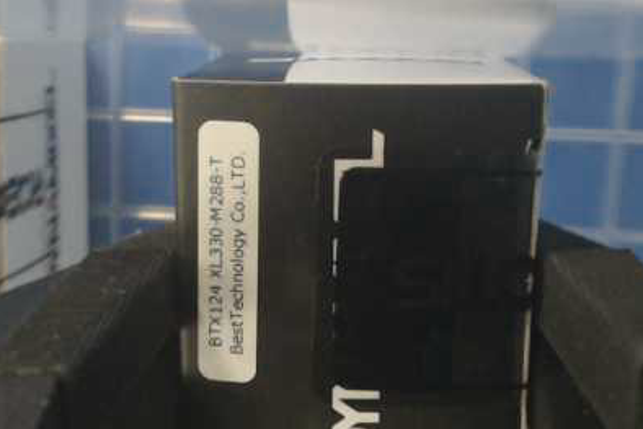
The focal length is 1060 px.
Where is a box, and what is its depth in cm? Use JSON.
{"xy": [356, 194], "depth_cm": 13.0}
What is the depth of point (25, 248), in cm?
19.8
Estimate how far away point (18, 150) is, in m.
0.194
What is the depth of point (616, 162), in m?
0.235
